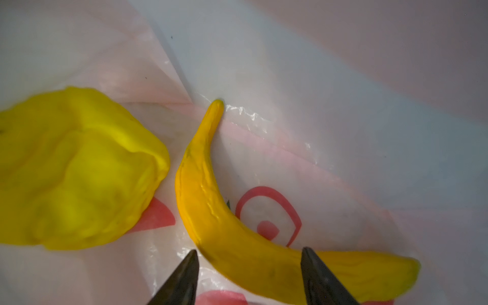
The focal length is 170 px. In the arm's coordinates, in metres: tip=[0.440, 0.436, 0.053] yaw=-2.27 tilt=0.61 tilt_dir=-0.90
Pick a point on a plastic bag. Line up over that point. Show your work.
Plastic bag: pixel (309, 140)
Where the gripper would land: (240, 239)
Offset right in the image ~ 0.056 m
Offset up in the image ~ 0.070 m
Image right, in the arm's axes = (cos(yaw), sin(yaw)) = (cos(-2.27), sin(-2.27)) = (-0.644, -0.765)
Image up, in the arm's axes = (-sin(yaw), cos(yaw)) = (0.765, -0.644)
Move = offset right * image right + offset up * image up = 0.056 * (-0.644, -0.765) + 0.070 * (0.765, -0.644) = (0.017, -0.088) m
Target = tip + move = (0.440, 0.436) + (0.017, -0.088) = (0.457, 0.348) m
Distance to move = sqrt(0.017**2 + (-0.088)**2) = 0.090 m
Lined up before the move (within 0.02 m)? 0.090 >= 0.02, so no
